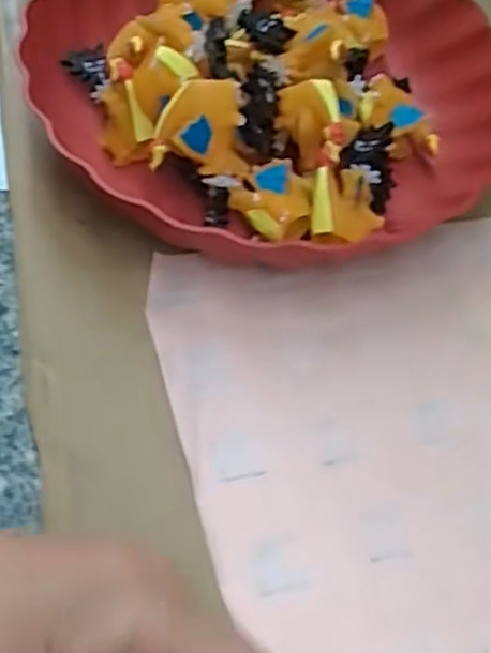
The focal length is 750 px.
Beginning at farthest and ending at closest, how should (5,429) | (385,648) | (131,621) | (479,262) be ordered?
(479,262)
(5,429)
(385,648)
(131,621)

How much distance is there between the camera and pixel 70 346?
0.32 meters

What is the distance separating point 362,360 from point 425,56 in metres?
0.21

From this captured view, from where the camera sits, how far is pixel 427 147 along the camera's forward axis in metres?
0.39

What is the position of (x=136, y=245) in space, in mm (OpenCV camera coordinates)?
(-51, -38, 347)

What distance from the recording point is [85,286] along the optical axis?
1.110 feet

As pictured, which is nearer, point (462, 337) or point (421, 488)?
point (421, 488)

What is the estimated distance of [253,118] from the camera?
1.148 ft

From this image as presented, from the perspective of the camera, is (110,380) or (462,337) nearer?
(110,380)

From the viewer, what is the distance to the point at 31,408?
1.014ft

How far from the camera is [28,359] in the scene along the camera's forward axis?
31.8 centimetres

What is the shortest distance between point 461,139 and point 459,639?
0.25 m

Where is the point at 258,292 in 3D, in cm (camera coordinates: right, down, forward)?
(0.6, -1.6, 34.8)

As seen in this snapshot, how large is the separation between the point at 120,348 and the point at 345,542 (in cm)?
12.0

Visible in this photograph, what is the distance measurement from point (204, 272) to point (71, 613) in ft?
0.66

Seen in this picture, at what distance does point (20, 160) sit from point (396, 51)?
23.2cm

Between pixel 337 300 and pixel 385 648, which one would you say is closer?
pixel 385 648

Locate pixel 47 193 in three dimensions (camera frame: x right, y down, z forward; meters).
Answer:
(-0.099, -0.067, 0.369)

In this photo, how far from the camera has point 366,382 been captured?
32.9cm

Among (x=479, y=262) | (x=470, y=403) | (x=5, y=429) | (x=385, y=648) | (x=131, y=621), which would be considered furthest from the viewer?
(x=479, y=262)

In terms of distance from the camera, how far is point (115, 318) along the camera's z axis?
328mm

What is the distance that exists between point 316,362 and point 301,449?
4.2 cm

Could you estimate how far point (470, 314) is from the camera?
1.174 feet
